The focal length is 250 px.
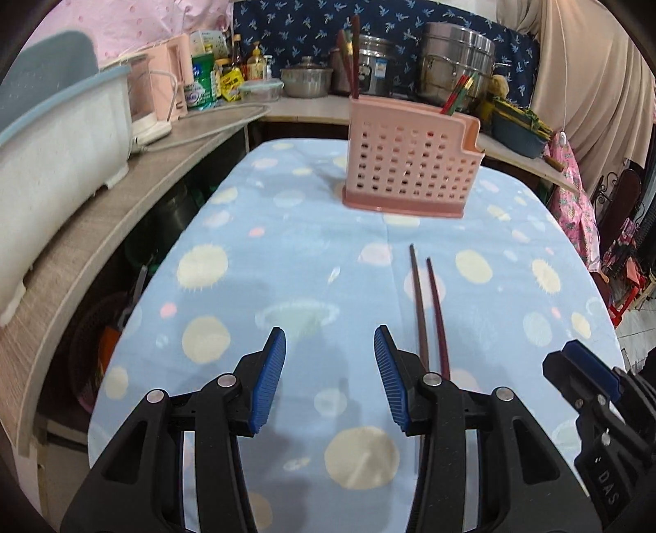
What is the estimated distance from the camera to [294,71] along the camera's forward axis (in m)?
0.649

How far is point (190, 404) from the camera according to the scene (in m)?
0.066

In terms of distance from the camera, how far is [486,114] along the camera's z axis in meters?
0.705

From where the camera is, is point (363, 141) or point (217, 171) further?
point (217, 171)

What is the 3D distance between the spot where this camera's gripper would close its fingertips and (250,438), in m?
0.108

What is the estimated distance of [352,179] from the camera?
1.017 ft

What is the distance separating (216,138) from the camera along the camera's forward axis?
372 mm

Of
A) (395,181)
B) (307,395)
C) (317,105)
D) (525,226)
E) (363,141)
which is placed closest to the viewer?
(307,395)

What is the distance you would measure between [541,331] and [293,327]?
0.914 feet

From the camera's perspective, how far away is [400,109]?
0.230 meters

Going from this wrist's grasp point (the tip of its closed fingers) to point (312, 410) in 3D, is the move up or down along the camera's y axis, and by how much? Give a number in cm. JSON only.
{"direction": "down", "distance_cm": 7.3}

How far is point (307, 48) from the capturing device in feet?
2.733

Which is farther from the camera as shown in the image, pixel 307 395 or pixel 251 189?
pixel 251 189

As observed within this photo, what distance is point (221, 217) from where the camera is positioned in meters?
0.314

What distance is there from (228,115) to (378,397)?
0.614m

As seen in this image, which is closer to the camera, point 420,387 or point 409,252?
point 420,387

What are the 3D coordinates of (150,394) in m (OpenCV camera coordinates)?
(-0.060, 0.043, 0.061)

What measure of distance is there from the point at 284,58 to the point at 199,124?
31.82 inches

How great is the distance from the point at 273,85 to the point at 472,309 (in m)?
0.794

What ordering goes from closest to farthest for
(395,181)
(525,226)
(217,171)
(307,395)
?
(307,395), (395,181), (525,226), (217,171)

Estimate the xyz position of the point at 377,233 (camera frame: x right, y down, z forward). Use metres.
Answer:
(0.058, -0.040, 0.300)

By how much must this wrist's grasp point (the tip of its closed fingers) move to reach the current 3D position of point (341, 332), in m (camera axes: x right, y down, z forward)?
(0.011, 0.022, 0.081)

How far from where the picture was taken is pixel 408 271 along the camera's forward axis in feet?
0.857

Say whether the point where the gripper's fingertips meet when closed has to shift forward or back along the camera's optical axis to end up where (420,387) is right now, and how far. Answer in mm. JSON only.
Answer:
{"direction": "back", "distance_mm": 59}

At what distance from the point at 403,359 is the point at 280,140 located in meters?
0.560

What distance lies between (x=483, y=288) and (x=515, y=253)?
0.110m

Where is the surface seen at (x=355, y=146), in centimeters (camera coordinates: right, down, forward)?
(3.1, -14.2, 27.8)
